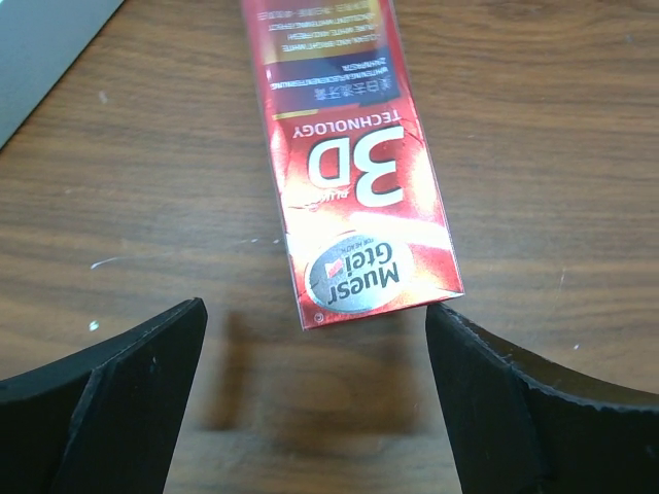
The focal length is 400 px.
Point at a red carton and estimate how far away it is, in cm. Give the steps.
Pixel: (372, 252)
Endpoints: (272, 165), (422, 133)
Apparent span = √((422 − 272)² + (165 − 133)²) = 153 px
Actual span ≈ 5.4 cm
Depth = focal length × actual span ÷ apparent span = 400 × 5.4 ÷ 153 = 14.1 cm
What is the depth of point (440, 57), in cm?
19.0
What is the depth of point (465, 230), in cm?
17.9
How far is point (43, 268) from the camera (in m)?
0.171
